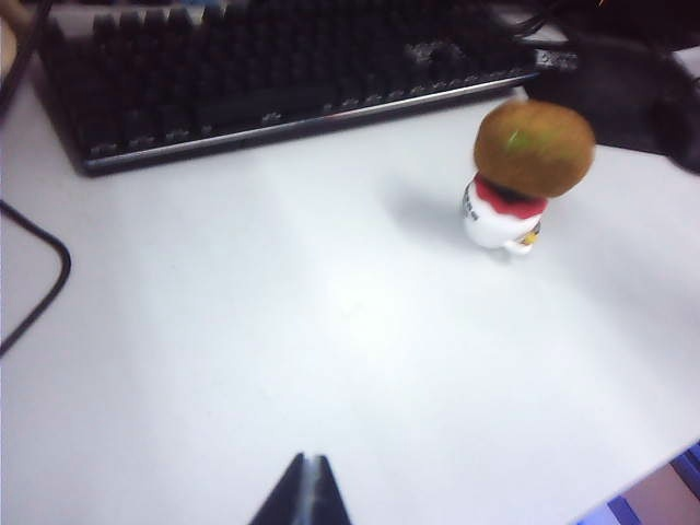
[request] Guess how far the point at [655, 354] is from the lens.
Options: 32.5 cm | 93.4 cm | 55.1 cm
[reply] 32.5 cm
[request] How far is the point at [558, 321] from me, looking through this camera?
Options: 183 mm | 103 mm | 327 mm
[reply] 327 mm
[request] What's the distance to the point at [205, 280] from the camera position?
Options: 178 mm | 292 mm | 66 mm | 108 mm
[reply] 292 mm
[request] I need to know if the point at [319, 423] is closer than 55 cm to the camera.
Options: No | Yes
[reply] Yes
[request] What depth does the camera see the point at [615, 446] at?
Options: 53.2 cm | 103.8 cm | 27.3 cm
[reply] 27.3 cm
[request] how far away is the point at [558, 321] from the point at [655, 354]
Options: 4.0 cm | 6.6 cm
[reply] 6.6 cm
